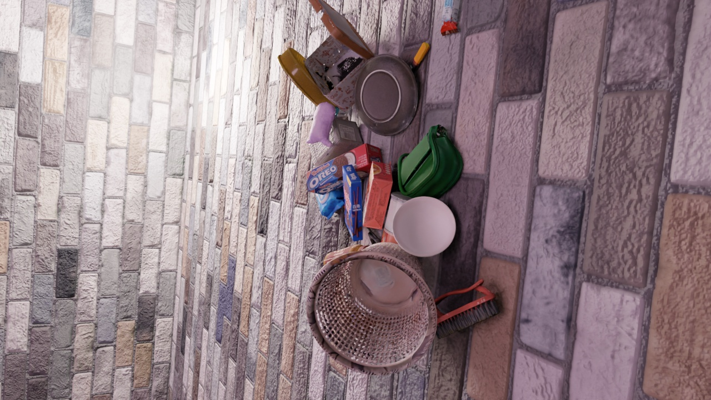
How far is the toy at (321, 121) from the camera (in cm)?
123.0
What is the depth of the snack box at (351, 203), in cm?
116.1
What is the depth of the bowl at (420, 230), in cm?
98.1
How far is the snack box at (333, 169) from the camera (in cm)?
123.0
